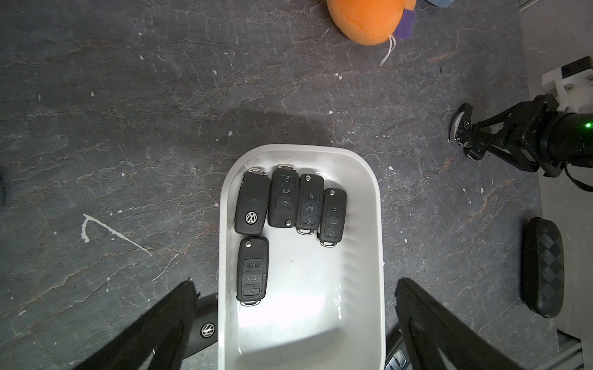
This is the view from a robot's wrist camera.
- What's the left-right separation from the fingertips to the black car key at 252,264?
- I'd say 4.7 centimeters to the left.
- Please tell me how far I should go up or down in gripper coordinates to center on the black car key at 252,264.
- You'd move 8.9 centimeters down.
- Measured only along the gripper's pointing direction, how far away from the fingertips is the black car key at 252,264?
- Roughly 9.6 centimeters ahead of the tips.
